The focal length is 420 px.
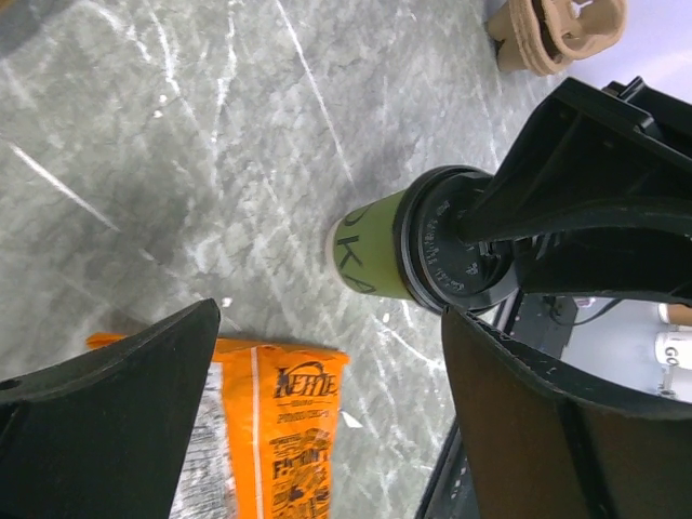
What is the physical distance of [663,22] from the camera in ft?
1.876

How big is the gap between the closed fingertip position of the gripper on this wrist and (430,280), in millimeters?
91

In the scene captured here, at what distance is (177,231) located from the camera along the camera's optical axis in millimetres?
255

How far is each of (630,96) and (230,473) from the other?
10.57 inches

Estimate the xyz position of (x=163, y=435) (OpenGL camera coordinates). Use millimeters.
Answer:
(-46, -44, -107)

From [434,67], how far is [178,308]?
0.339 meters

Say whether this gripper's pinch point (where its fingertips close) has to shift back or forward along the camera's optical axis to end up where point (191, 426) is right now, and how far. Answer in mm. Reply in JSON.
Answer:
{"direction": "back", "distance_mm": 22}

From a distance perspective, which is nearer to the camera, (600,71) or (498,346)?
(498,346)

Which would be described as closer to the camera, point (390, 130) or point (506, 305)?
point (390, 130)

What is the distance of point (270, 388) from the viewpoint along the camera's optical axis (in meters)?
0.266

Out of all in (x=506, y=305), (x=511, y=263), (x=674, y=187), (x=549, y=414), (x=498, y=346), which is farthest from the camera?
(x=506, y=305)

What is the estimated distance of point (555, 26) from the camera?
0.444m

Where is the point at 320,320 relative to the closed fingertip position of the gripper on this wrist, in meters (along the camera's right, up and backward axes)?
(-0.012, -0.026, -0.167)

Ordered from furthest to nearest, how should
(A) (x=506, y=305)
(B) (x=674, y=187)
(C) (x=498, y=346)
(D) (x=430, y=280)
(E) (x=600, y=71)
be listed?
(E) (x=600, y=71) → (A) (x=506, y=305) → (D) (x=430, y=280) → (B) (x=674, y=187) → (C) (x=498, y=346)

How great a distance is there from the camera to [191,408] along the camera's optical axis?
12.6 cm

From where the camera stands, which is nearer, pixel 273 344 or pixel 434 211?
pixel 434 211

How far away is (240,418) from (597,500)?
0.219 metres

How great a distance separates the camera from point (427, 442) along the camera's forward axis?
0.383 m

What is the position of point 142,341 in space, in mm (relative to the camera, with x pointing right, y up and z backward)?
(-50, -19, -104)

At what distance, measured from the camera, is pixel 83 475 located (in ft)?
0.244

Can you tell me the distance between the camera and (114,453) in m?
0.084

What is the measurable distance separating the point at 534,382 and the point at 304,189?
0.256m

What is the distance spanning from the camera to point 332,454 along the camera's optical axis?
0.316 metres

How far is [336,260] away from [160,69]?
16.5cm

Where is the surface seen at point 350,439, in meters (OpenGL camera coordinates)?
(0.005, -0.138, -0.328)

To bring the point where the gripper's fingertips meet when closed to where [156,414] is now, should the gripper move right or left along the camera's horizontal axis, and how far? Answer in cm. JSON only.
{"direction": "left", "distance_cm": 4.0}

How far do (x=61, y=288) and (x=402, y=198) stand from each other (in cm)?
18.6
